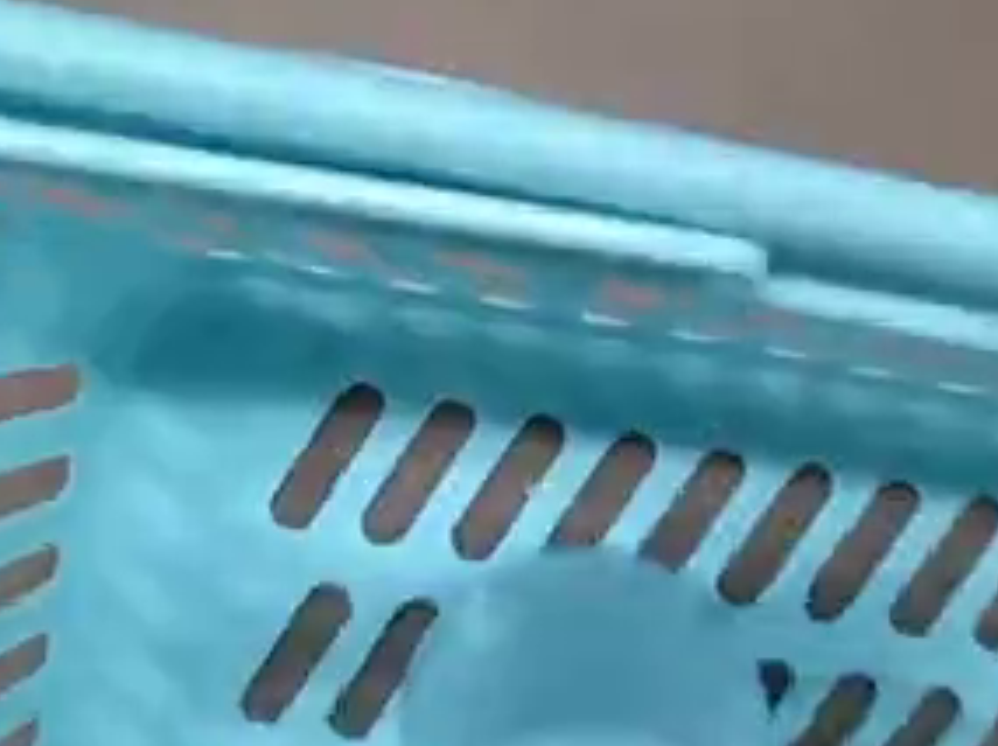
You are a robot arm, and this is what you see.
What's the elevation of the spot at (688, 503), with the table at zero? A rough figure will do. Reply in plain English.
Its height is 0 millimeters.

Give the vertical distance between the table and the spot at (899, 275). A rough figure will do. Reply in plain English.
Its height is 148 millimeters.

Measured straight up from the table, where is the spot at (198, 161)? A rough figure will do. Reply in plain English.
Its height is 151 millimeters.

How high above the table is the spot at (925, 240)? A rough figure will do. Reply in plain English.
Its height is 151 millimeters.

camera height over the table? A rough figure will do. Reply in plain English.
It's 272 millimeters up.

